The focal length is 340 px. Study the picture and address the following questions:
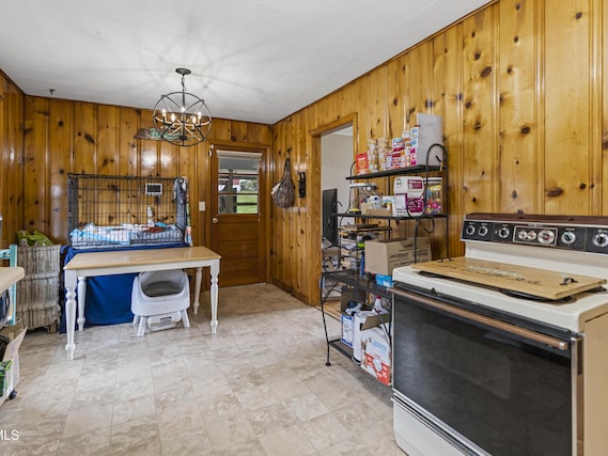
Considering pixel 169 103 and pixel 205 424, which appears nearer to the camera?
pixel 205 424

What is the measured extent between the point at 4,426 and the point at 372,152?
270cm

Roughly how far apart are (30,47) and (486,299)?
3478 mm

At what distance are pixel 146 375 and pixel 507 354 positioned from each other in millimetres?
2236

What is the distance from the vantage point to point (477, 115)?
6.89 feet

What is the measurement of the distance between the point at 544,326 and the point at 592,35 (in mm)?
1440

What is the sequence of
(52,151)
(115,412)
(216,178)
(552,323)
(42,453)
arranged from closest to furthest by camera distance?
1. (552,323)
2. (42,453)
3. (115,412)
4. (52,151)
5. (216,178)

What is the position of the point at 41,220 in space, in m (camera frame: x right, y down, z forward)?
(-2.91, -0.08, 3.76)

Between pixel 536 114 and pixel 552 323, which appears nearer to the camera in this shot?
pixel 552 323

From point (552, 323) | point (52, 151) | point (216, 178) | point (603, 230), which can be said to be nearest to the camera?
point (552, 323)

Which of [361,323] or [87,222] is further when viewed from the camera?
[87,222]

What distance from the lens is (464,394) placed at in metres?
1.35

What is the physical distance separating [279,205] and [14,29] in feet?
9.62

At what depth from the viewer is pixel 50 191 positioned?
3799mm

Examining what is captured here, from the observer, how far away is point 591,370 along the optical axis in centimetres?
103

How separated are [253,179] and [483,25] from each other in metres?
3.55

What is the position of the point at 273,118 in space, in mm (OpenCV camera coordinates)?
(-422, -1496, 4614)

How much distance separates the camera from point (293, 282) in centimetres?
447

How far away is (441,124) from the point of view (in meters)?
2.26

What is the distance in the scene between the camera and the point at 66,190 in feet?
12.6

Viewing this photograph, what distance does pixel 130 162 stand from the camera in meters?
4.15

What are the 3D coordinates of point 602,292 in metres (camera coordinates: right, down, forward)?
(1.04, 0.22, 1.18)

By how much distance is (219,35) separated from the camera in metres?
2.40
